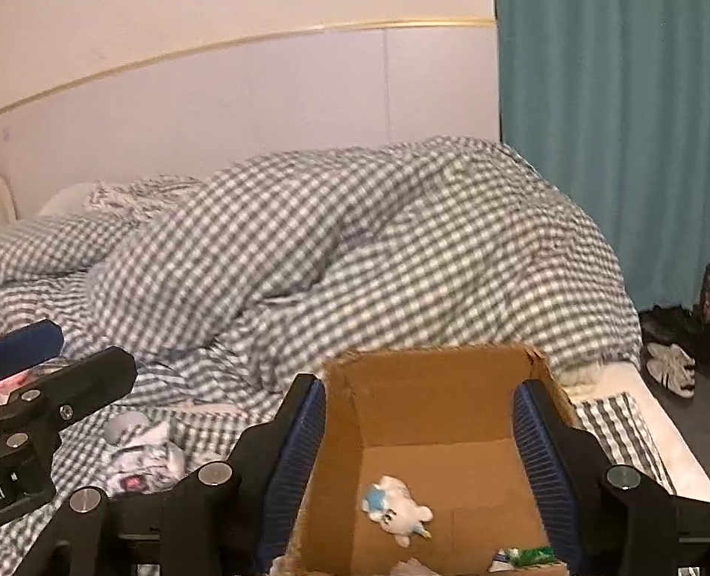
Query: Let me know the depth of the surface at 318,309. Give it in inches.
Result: 23.1 inches
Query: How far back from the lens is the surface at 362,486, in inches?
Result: 19.5 inches
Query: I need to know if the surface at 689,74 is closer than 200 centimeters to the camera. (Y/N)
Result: Y
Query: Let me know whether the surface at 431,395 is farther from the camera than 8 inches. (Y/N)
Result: Y
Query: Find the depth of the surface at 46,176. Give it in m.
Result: 1.485 meters
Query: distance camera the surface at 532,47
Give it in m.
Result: 1.178 meters
